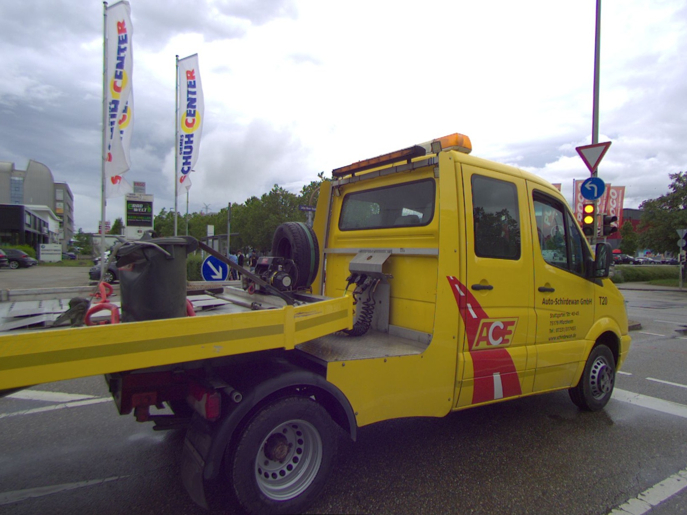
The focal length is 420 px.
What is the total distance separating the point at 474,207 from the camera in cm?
329

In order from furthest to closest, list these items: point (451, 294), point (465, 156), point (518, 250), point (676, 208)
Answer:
point (676, 208) > point (518, 250) > point (465, 156) > point (451, 294)

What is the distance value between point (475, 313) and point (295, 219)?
159 centimetres

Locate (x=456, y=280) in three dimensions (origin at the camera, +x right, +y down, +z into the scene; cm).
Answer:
(85, 16, 322)

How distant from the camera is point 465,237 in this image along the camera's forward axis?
3.28 m

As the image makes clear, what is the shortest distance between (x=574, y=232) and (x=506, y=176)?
120cm

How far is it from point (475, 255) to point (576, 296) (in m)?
1.57

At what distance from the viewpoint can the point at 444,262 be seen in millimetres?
3180

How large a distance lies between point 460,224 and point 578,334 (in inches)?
76.4

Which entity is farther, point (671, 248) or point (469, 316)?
point (671, 248)

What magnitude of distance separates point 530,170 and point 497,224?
66 cm

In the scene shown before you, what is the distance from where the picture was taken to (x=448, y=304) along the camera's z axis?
318cm

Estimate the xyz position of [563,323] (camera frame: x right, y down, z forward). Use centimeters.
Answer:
(207, 60, 409)

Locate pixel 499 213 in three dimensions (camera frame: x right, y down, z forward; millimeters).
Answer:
(1333, -358, 3699)

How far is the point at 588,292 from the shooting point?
4344 millimetres

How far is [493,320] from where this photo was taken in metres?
3.45

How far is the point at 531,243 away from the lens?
3788mm

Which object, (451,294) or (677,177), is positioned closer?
(451,294)

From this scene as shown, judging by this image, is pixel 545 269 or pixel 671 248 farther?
pixel 671 248

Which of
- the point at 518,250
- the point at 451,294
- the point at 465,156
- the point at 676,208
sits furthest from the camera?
the point at 676,208

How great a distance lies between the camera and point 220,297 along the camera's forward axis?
3.24m

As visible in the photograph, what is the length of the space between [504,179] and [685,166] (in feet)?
153

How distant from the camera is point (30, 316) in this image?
2.66m
